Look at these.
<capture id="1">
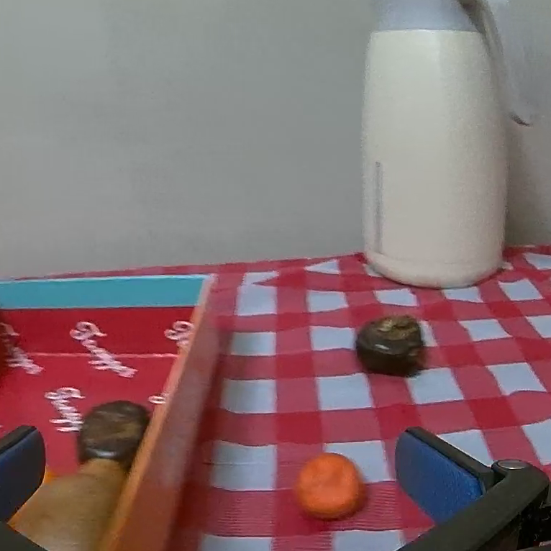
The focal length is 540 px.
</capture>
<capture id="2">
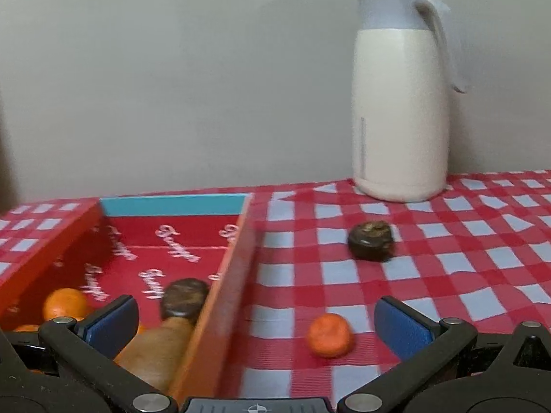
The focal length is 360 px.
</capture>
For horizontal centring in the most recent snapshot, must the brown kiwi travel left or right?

Right.

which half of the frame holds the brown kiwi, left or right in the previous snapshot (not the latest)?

Left.

